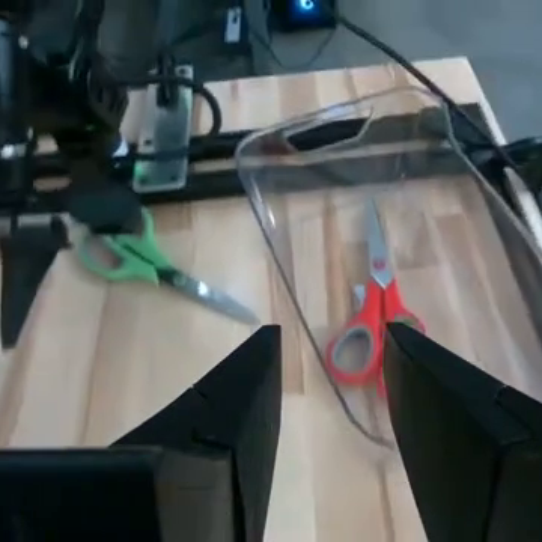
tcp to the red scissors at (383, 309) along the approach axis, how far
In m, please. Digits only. 0.253
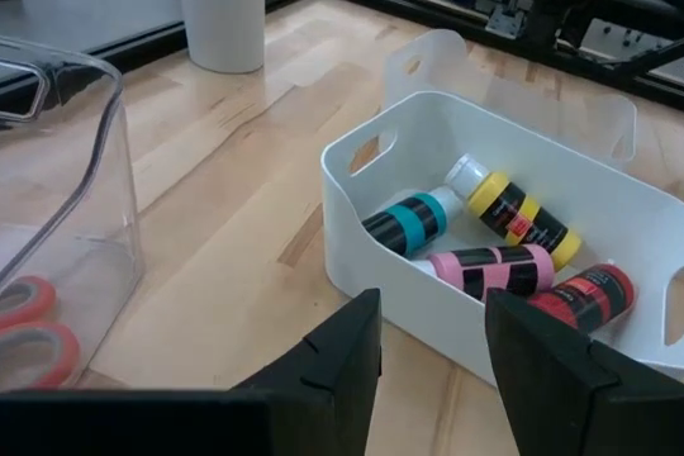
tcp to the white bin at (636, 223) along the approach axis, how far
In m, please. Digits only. 0.148
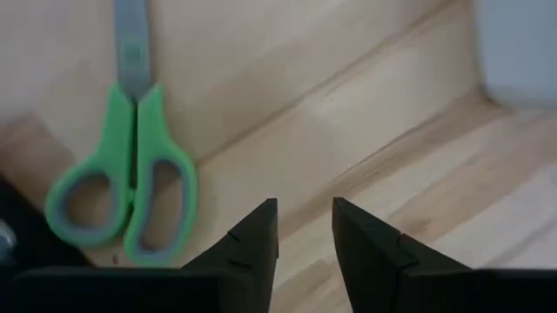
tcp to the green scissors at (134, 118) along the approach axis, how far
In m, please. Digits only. 0.048
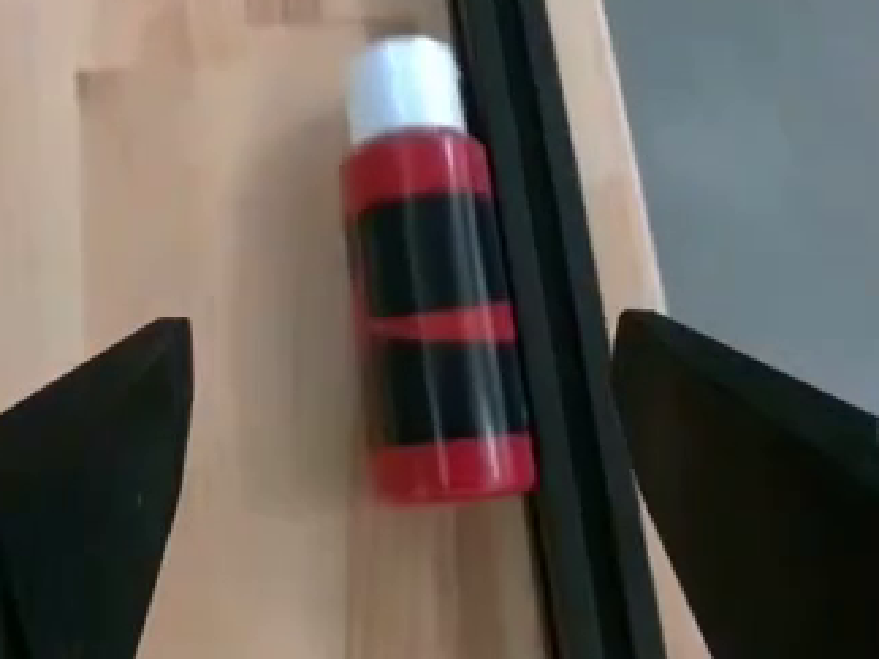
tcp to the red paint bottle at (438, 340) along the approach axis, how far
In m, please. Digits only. 0.063
